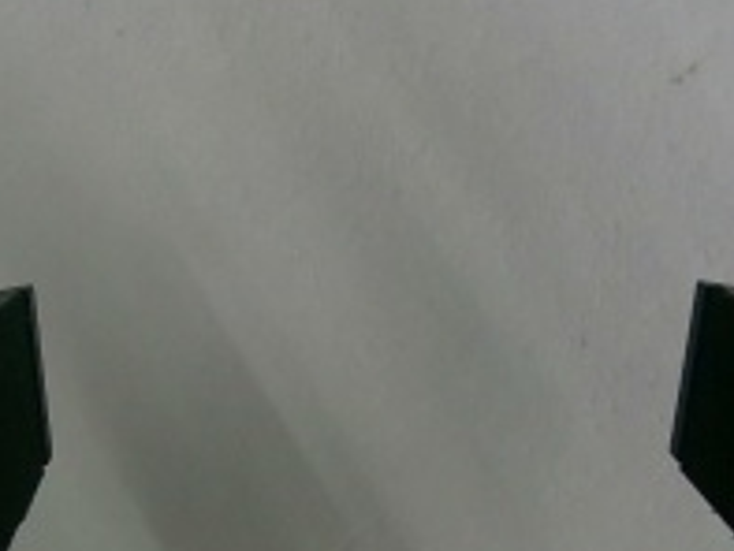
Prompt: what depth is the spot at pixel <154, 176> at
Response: approximately 14.6 cm

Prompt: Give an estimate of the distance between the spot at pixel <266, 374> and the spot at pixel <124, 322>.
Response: approximately 2.7 cm

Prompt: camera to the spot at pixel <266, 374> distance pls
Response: approximately 14.5 cm

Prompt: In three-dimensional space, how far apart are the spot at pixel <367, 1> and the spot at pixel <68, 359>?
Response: approximately 8.7 cm

